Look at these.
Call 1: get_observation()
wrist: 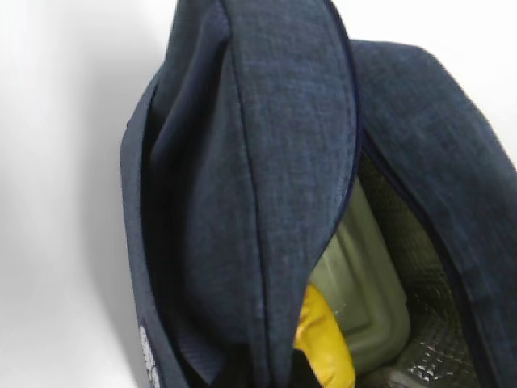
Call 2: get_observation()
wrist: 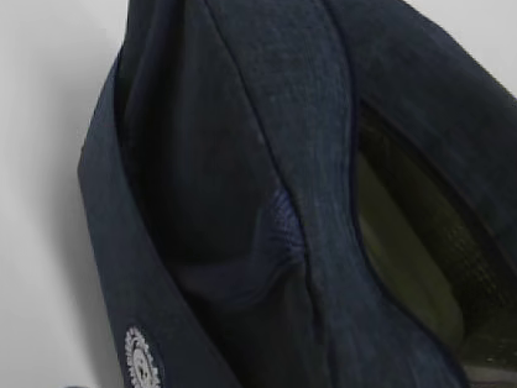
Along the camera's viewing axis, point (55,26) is 0.43 m out.
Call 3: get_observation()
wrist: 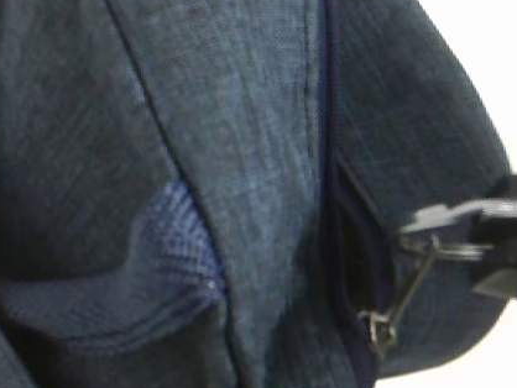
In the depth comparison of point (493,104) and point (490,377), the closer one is point (490,377).
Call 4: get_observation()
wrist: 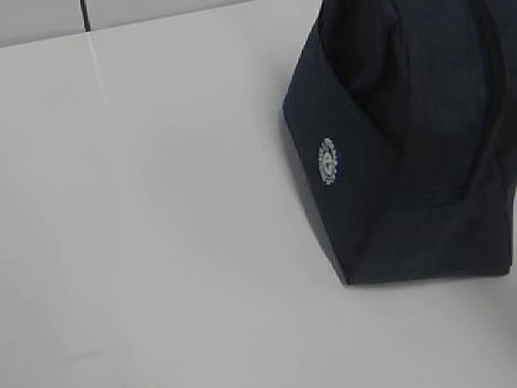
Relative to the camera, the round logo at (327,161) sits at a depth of 0.40 m.
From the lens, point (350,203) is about 0.38 m away.
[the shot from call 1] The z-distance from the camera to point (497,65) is 0.43 m.
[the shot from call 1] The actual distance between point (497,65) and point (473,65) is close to 0.04 m.
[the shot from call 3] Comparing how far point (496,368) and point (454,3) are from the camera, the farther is point (454,3).
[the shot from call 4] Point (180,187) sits 0.45 m from the camera.
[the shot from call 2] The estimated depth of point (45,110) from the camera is 0.39 m.
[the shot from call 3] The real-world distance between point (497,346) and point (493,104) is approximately 0.17 m.
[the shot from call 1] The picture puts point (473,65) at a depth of 0.41 m.
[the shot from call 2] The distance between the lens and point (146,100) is 0.26 m.
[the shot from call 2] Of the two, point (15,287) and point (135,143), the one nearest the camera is point (135,143).
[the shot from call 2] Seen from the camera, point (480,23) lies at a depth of 0.53 m.
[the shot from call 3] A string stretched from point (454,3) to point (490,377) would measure 0.26 m.
